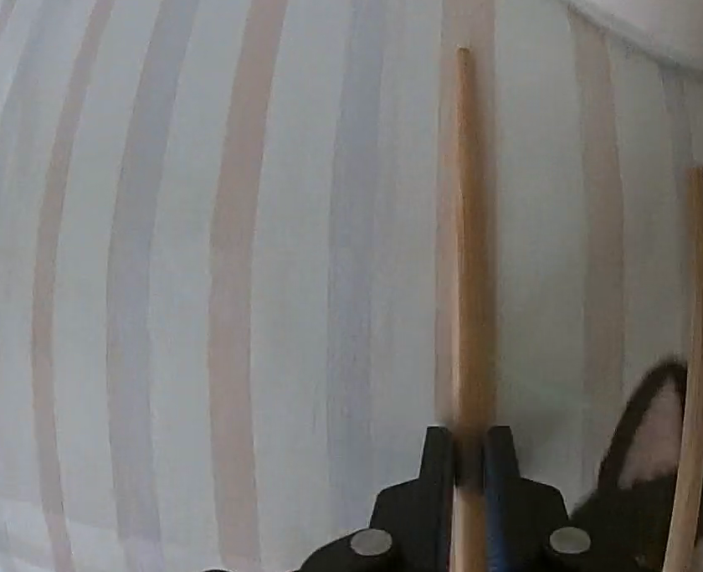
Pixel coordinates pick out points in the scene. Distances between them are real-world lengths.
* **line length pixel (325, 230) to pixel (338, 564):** 8.7 cm.
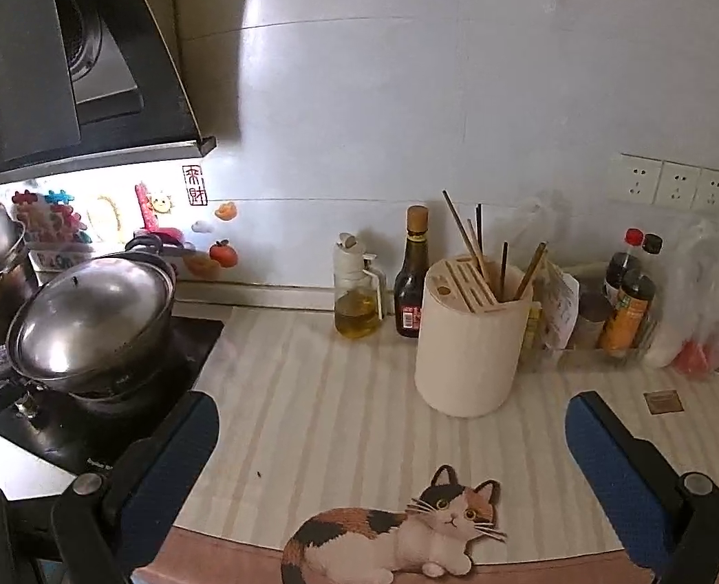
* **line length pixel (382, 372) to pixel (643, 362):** 47.0 cm.
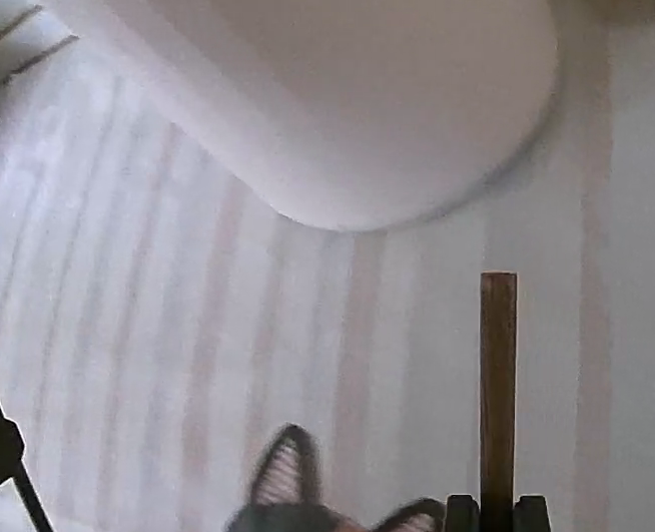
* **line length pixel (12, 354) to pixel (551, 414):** 31.9 cm.
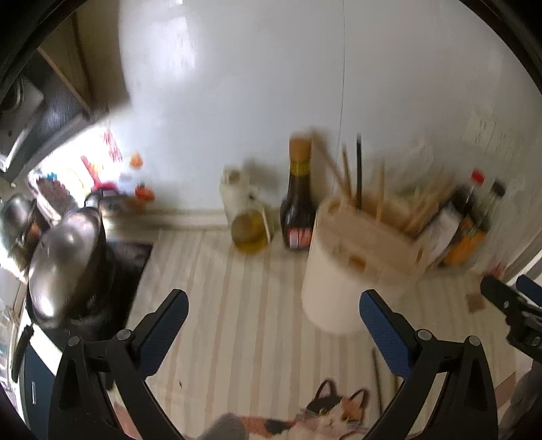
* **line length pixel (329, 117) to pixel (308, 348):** 38.2 cm.
